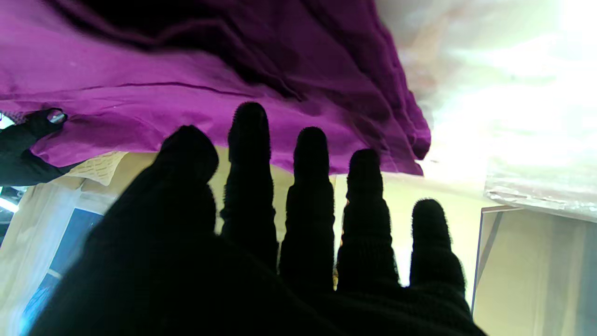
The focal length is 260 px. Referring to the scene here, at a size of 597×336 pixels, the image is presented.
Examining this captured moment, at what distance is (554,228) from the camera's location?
0.519m

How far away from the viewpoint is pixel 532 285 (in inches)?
20.93

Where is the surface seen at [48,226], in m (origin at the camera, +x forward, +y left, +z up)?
(0.966, 0.972, -0.240)

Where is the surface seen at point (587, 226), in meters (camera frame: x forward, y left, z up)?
(0.488, -0.563, -0.122)

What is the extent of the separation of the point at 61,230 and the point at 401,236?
1206mm

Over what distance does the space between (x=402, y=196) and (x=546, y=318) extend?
1.213 feet

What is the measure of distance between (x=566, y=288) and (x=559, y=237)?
10.1cm

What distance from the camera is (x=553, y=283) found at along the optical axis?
0.511m

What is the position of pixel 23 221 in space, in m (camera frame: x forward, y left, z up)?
(1.001, 1.114, -0.229)

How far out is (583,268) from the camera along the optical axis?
0.487 m

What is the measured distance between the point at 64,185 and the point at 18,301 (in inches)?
17.04

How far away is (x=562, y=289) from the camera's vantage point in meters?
0.503

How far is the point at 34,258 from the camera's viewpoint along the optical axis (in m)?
0.940

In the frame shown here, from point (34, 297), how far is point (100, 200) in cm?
40.1

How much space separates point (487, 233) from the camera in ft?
1.920

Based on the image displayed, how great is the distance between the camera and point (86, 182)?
100.3cm

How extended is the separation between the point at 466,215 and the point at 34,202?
1.530 m

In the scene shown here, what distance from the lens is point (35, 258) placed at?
93.8cm
